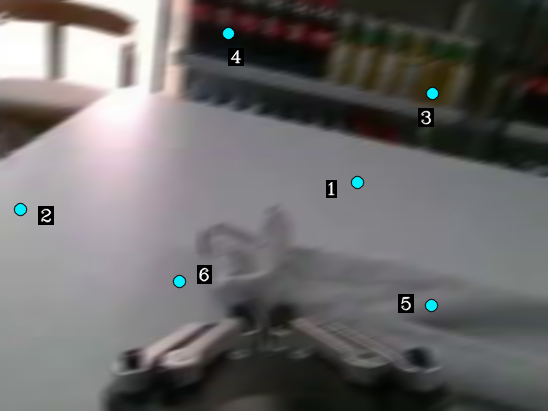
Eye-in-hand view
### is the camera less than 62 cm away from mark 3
no

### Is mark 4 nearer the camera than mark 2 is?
no

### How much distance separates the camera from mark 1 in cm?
~46.8 cm

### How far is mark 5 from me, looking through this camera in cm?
~27.2 cm

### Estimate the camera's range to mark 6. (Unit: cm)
~25.8 cm

